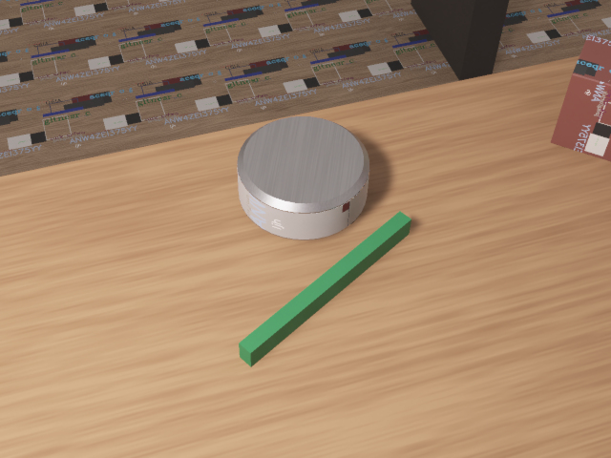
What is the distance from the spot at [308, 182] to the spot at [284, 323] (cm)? around 9.5 centimeters
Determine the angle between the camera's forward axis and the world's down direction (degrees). around 40 degrees
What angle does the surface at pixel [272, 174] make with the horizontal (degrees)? around 0 degrees
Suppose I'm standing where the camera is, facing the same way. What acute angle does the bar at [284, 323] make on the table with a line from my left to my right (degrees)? around 46 degrees
